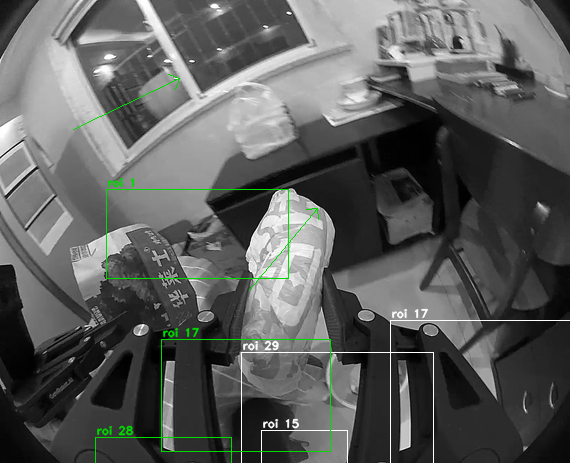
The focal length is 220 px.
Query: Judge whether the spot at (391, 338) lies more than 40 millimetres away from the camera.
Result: Yes.
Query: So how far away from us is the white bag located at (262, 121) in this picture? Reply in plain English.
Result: Maybe 791 millimetres.
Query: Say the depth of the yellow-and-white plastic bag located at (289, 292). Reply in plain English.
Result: It's roughly 97 millimetres from the lens.
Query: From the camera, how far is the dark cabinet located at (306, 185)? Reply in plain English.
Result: Close to 724 millimetres.
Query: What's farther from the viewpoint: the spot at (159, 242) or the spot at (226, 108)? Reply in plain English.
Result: The spot at (226, 108).
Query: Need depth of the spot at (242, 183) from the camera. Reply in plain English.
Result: I'd say 759 millimetres.
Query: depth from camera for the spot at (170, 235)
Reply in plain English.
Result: It's 1460 millimetres away.
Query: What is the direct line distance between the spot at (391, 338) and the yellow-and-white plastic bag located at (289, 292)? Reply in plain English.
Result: My estimate is 51 millimetres.
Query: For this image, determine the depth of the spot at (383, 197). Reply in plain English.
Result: 961 millimetres from the camera.
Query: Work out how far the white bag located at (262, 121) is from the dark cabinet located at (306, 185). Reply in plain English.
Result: About 319 millimetres, straight-line.
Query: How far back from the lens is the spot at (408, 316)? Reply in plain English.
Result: Roughly 750 millimetres from the viewpoint.
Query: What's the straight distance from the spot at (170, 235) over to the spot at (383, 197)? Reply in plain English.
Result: It's about 1417 millimetres.
